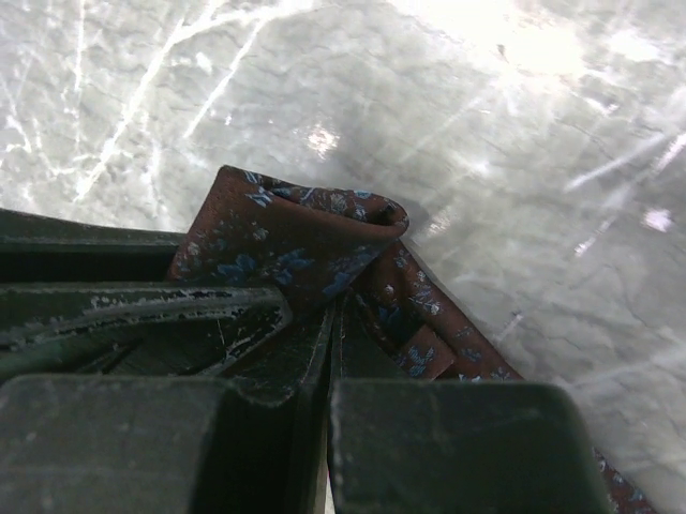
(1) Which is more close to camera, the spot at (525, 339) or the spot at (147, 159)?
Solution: spot at (525, 339)
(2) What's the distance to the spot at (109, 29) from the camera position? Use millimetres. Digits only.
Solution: 178
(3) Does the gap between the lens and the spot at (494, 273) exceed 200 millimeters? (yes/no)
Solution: no
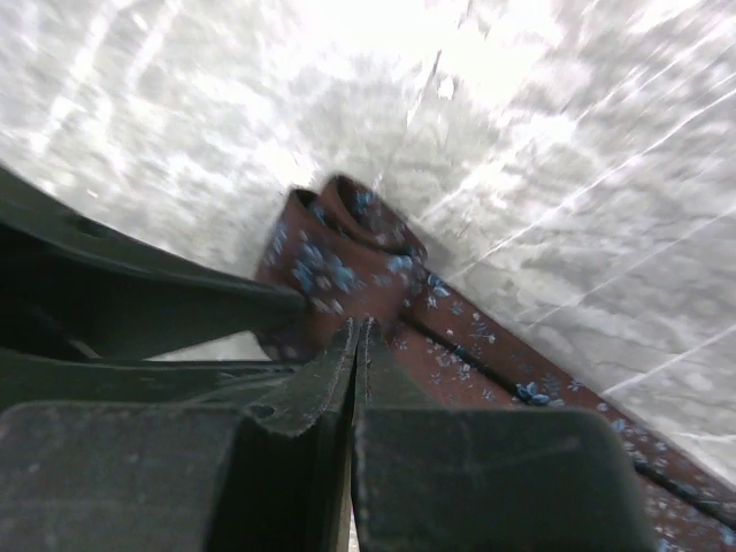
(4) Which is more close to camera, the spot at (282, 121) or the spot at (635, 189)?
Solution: spot at (635, 189)
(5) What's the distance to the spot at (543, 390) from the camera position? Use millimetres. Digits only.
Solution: 190
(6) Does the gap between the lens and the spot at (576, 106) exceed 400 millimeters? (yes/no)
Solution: no
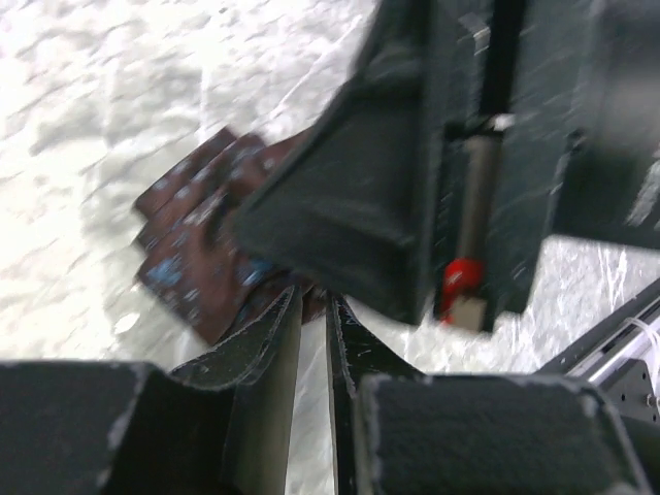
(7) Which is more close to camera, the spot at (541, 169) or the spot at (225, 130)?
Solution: spot at (541, 169)
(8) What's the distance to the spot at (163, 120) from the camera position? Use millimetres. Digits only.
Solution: 183
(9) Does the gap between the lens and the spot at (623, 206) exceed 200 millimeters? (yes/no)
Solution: no
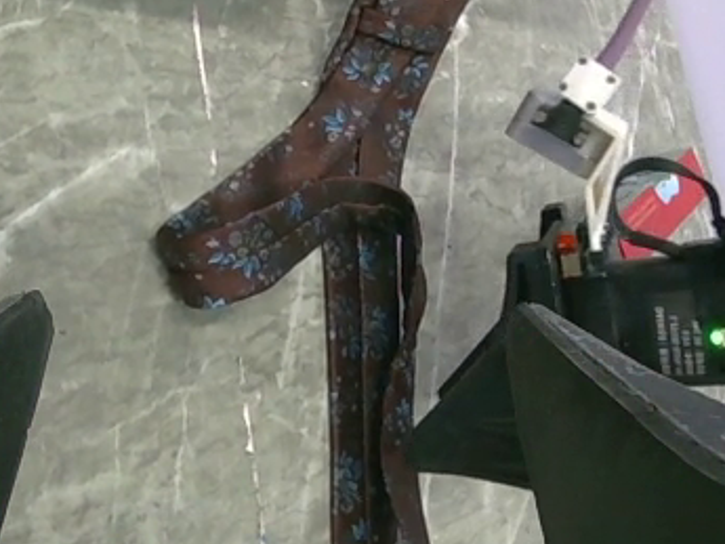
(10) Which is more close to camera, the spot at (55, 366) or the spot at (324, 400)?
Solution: spot at (55, 366)
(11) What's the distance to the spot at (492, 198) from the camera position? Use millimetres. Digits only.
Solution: 558
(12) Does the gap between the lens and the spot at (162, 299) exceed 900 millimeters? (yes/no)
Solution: no
